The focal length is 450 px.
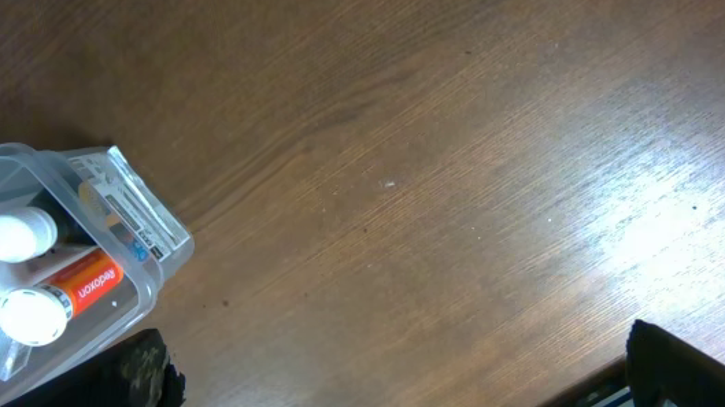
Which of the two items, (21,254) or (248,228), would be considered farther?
(248,228)

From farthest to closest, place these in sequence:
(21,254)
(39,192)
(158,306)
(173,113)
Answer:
1. (158,306)
2. (173,113)
3. (39,192)
4. (21,254)

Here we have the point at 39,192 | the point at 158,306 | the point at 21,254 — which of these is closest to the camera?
the point at 21,254

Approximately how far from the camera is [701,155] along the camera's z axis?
33.9cm

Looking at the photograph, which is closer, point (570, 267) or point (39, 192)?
point (39, 192)

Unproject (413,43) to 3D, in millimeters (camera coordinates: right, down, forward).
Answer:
(38, -121, 330)

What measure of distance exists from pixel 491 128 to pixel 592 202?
4.12 inches

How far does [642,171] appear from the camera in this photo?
345mm

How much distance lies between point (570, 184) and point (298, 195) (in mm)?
221

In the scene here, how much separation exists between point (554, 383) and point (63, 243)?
0.406 meters

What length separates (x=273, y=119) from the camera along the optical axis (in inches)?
13.80

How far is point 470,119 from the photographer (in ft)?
1.122

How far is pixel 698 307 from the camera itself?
14.67 inches

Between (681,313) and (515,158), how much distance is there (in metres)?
0.205

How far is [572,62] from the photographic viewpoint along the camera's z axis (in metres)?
0.326

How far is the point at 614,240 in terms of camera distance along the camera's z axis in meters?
0.361

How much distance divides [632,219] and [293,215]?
0.914 ft

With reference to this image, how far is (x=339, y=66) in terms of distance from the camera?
33.7cm

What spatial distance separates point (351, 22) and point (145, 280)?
228mm

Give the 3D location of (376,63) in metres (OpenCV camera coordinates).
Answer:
(0.011, -0.106, 0.335)

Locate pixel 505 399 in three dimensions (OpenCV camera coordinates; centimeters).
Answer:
(13.1, 18.0, 40.7)

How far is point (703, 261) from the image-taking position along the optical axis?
362 mm
